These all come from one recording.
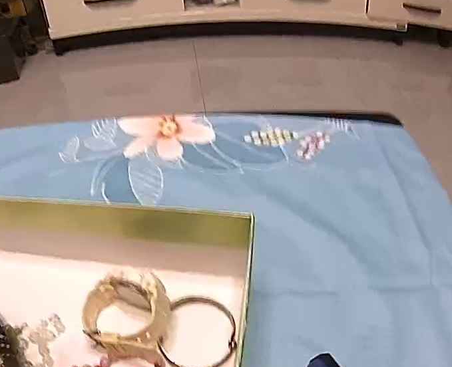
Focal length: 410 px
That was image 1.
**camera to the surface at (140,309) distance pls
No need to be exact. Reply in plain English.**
The estimated depth of the surface at (140,309) from the camera is 30 cm.

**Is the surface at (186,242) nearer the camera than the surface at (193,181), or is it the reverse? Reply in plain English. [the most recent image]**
Of the surface at (186,242) and the surface at (193,181), the camera is closer to the surface at (186,242).

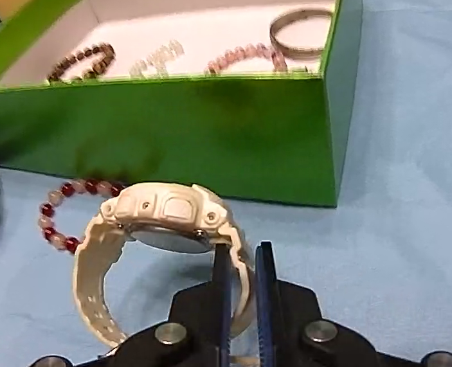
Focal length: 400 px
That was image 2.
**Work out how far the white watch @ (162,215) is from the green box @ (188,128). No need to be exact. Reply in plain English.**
The distance of the white watch @ (162,215) from the green box @ (188,128) is about 5 cm.

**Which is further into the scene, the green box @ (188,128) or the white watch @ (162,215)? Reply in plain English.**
Ranking the green box @ (188,128) and the white watch @ (162,215) by depth, the farther comes out as the green box.

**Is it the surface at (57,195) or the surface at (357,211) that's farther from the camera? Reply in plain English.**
Comparing the surface at (57,195) with the surface at (357,211), the object at greater depth is the surface at (57,195).

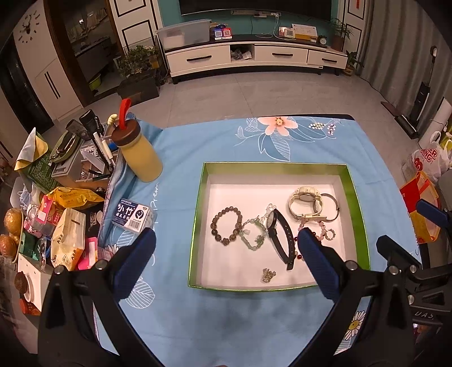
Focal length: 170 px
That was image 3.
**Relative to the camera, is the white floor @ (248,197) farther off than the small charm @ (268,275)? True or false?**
true

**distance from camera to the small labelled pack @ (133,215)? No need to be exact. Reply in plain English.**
Seen from the camera, the small labelled pack @ (133,215) lies at a depth of 30 cm.

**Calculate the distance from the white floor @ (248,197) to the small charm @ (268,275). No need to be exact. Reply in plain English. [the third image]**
The distance of the white floor @ (248,197) from the small charm @ (268,275) is about 15 cm.

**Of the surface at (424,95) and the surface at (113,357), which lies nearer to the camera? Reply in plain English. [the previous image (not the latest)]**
Out of the surface at (424,95) and the surface at (113,357), closest to the camera is the surface at (113,357).

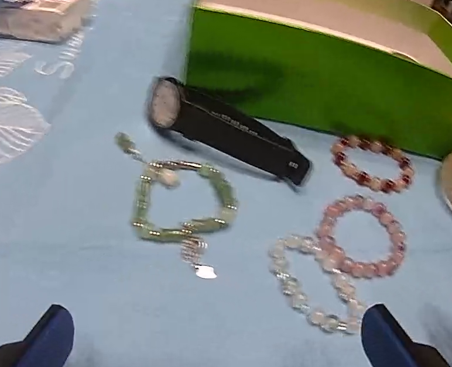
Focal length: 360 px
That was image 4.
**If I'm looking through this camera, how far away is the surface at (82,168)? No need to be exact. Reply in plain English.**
From the lens, the surface at (82,168) is about 19 cm away.

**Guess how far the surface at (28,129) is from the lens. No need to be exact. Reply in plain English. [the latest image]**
The camera is separated from the surface at (28,129) by 20 cm.

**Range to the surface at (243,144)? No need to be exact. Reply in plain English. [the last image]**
The surface at (243,144) is at a depth of 20 cm.

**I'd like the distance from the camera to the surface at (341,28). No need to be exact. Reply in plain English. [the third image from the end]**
The distance from the camera to the surface at (341,28) is 16 cm.

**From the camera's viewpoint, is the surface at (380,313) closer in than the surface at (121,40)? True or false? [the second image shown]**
true

